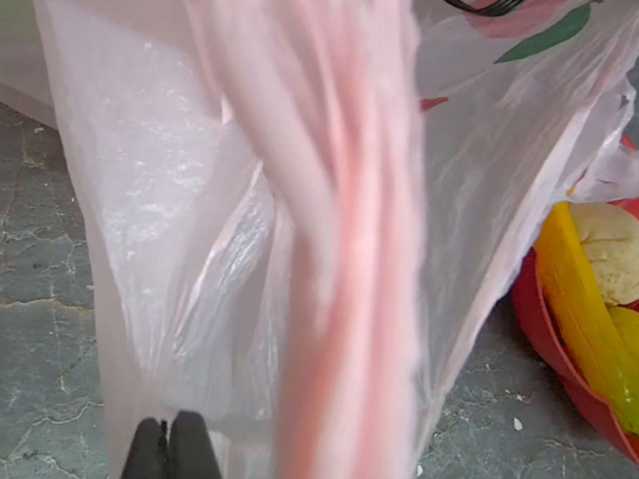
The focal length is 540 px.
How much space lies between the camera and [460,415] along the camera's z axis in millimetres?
391

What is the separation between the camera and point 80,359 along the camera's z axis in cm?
23.4

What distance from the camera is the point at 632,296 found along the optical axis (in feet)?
1.518

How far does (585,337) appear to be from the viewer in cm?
41.5

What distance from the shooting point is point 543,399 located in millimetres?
450

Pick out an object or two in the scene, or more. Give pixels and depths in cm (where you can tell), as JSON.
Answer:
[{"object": "gathered loop handle", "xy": [336, 202]}, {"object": "plastic bag", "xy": [153, 103]}, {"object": "long yellow banana", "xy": [573, 287], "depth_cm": 42.2}]

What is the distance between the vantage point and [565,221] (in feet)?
1.448

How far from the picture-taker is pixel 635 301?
0.504 m
